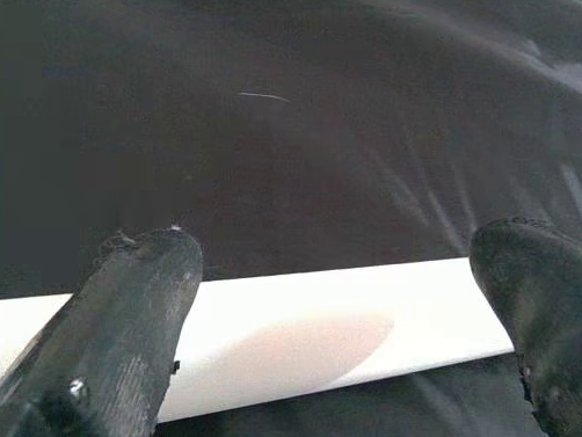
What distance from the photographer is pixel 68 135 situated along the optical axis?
7.60 inches

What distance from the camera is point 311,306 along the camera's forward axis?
0.430 ft

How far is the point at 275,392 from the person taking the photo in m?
0.127

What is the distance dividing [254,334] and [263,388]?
14 mm

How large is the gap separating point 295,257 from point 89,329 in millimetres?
120

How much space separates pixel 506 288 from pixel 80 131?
0.174 meters

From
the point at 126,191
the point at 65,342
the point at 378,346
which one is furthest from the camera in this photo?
the point at 126,191

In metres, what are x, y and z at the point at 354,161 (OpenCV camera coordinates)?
(0.029, -0.026, 0.216)

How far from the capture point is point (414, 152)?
0.229 meters

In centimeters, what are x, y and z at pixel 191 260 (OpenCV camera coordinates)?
(-1.9, 0.8, 9.3)

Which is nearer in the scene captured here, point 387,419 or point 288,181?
point 387,419

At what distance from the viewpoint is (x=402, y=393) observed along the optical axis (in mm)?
150

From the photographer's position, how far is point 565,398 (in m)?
0.070

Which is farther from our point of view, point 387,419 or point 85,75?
point 85,75

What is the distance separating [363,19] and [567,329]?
252 mm

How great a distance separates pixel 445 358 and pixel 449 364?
0.018 meters

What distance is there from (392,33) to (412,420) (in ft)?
0.731

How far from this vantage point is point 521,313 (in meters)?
0.082

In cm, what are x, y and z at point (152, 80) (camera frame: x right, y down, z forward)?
(-6.5, -6.5, 21.9)

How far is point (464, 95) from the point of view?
26.2cm

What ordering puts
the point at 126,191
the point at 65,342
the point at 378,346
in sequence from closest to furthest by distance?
the point at 65,342 < the point at 378,346 < the point at 126,191

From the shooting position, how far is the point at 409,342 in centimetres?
13.6
